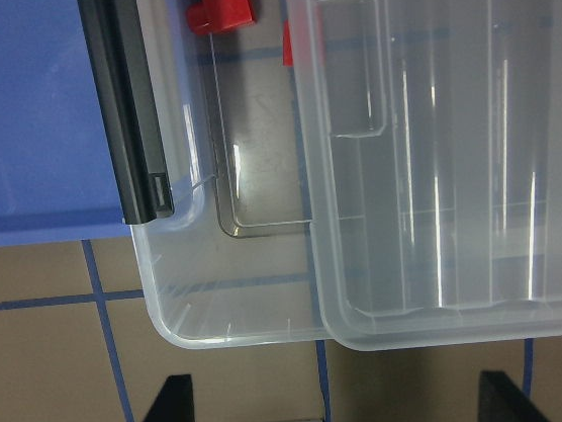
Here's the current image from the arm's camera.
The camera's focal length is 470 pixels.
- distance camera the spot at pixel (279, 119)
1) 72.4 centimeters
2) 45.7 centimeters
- 2
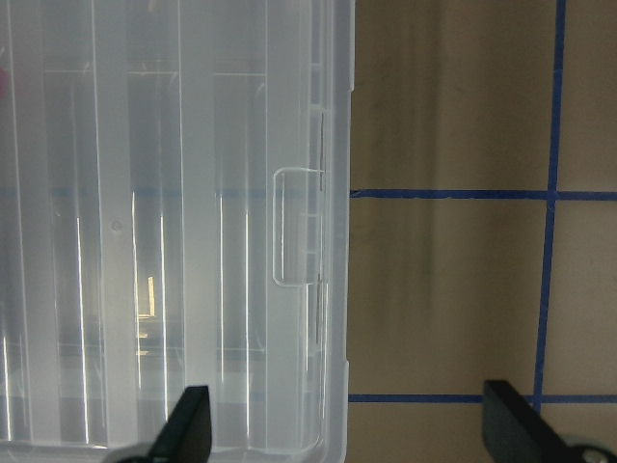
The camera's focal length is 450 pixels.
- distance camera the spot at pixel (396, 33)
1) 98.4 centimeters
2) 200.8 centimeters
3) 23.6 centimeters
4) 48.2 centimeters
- 4
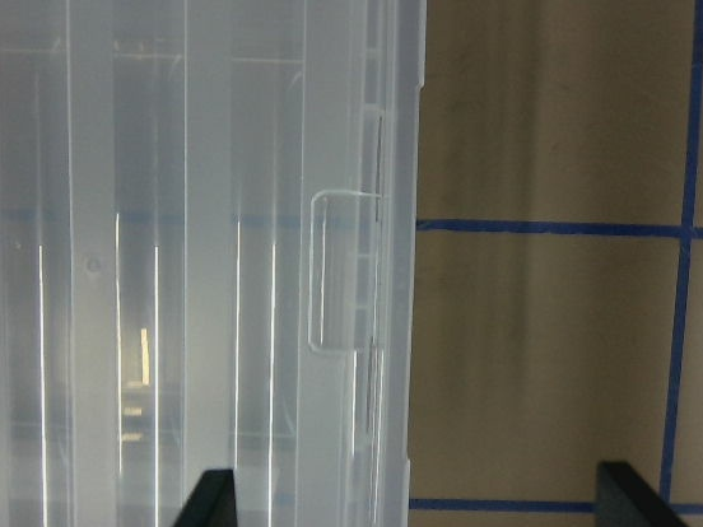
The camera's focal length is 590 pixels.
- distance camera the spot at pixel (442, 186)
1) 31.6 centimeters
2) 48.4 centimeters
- 2
